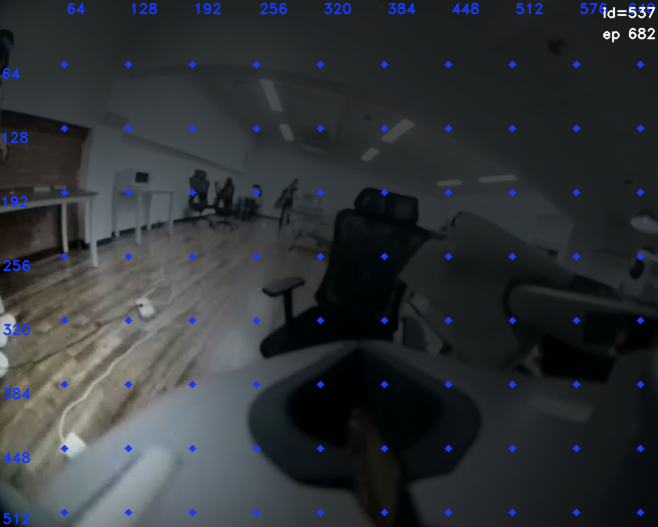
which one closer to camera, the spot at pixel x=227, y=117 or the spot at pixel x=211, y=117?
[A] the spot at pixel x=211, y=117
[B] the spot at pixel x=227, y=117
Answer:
A
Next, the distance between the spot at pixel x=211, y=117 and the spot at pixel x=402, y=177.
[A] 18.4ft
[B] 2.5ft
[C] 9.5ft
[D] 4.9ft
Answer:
A
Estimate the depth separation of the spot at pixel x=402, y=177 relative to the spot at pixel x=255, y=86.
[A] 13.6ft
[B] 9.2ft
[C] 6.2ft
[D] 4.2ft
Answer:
B
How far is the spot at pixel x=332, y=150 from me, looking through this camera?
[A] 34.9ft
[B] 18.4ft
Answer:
B
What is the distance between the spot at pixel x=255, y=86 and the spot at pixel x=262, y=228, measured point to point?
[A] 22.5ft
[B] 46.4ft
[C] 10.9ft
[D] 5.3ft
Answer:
C
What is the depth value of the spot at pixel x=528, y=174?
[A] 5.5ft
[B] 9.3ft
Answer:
A
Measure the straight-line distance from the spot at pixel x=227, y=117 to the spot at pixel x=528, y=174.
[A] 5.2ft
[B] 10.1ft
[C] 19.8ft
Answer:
C
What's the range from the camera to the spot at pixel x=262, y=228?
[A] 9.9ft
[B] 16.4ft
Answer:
B
